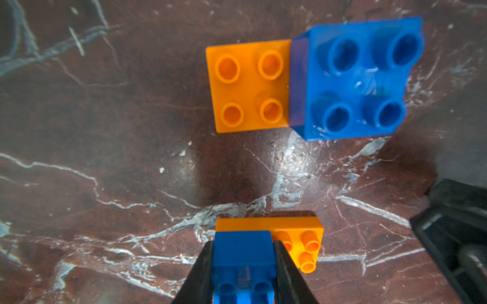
Question: If this photo were rotated 180 degrees, would the blue square at 353,79 end up left of centre?
Answer: Yes.

Question: If the blue square at 353,79 and the orange oblong brick at 297,236 swapped places, would the blue square at 353,79 look bigger to the camera afterward?
Answer: No.

Question: Which way should a wrist camera swing, right or left, to re-center its view from the small blue lego brick at 243,259 to the blue square at 353,79?
Answer: Right.

Question: Which of the blue square at 353,79 or the small blue lego brick at 243,259 has the larger y coordinate if y increases downward in the image?
Answer: The small blue lego brick.

Question: If pixel size alone were used to judge real size, would that method underestimate or overestimate the blue square at 353,79 relative to the small blue lego brick at 243,259?
Answer: Overestimate.

